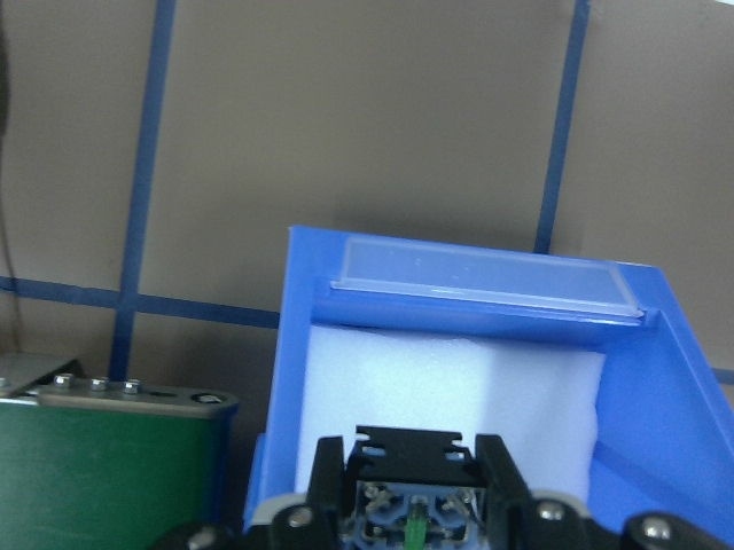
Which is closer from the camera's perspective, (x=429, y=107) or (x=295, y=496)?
(x=295, y=496)

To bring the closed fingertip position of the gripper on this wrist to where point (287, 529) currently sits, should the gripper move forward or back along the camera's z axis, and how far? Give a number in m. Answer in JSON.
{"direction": "back", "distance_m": 0.051}

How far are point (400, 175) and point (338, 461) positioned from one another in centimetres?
20.7

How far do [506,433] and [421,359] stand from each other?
0.07 metres

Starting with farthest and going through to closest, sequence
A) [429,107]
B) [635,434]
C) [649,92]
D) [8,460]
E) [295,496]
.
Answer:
[649,92], [429,107], [635,434], [8,460], [295,496]

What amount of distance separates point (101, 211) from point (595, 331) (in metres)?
0.27

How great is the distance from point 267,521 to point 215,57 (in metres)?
0.26

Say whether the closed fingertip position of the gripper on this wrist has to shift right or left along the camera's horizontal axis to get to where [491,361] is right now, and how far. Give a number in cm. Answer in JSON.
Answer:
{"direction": "right", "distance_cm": 5.6}

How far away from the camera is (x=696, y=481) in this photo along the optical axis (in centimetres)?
24.0

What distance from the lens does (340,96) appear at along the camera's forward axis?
0.31 m

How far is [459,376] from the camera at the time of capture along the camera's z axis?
0.29m

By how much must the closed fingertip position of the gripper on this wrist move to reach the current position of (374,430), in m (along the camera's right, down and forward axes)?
(-0.010, -0.007, 0.015)

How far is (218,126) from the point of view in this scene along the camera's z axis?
29.9cm

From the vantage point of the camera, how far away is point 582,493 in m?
0.31

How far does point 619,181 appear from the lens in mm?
337

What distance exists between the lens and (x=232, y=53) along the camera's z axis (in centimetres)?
29.8

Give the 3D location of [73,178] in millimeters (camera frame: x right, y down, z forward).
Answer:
(-160, -53, 289)

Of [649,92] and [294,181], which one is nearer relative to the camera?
[294,181]

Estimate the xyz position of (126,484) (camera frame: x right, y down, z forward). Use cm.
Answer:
(-10.6, 9.1, 23.2)

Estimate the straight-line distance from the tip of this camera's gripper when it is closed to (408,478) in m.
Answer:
0.01

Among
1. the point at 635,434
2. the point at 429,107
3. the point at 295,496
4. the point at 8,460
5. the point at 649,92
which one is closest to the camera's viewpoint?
the point at 295,496

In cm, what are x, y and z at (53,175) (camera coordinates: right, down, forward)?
(-17.1, -5.4, 28.8)

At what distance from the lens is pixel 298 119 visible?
1.002ft

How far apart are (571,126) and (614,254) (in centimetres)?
8.5

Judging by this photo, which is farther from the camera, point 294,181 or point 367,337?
point 294,181

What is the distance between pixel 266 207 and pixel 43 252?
12.2 centimetres

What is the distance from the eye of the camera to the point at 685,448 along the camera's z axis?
0.812 ft
